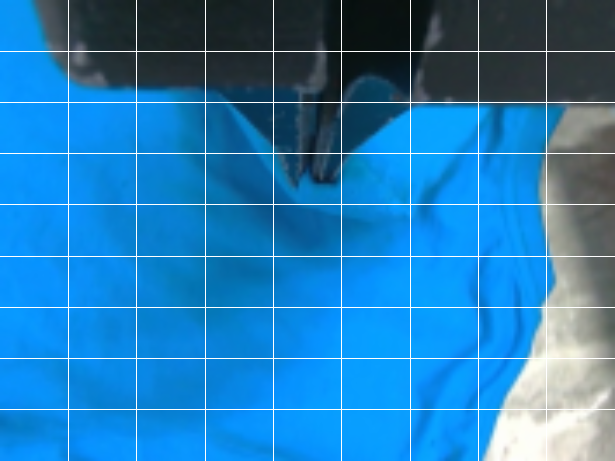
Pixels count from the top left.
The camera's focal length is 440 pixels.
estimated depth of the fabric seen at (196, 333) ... 220mm.
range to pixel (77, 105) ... 253mm.
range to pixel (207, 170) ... 243mm.
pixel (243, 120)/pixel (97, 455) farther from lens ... Pixel (243, 120).
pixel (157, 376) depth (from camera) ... 215mm.
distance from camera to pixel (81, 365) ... 216mm.
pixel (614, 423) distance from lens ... 214mm.
